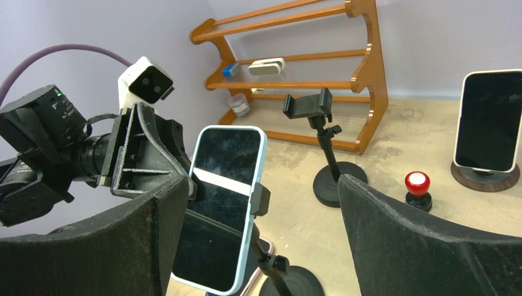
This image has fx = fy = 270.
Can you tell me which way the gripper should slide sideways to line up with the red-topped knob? Right
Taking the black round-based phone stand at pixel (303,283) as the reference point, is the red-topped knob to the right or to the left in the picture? Right
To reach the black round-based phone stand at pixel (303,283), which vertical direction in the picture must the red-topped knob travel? Down
